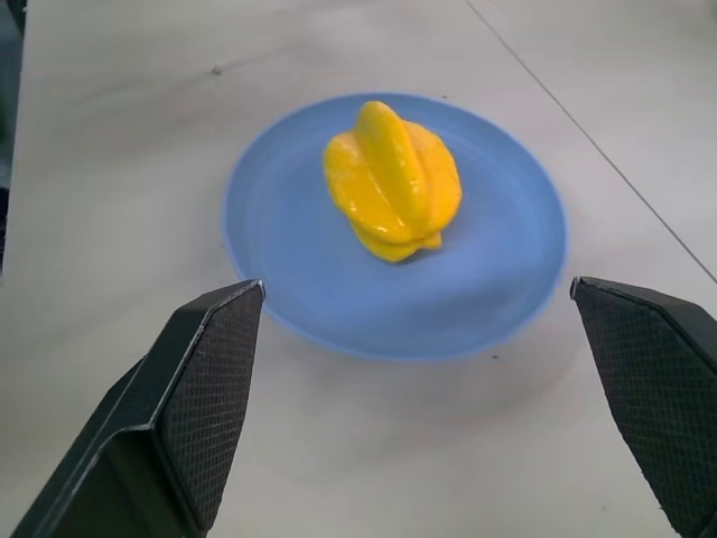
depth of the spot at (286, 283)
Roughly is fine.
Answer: 24 centimetres
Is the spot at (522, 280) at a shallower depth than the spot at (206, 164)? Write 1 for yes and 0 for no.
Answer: 1
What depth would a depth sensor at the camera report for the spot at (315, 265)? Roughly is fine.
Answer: 25 centimetres
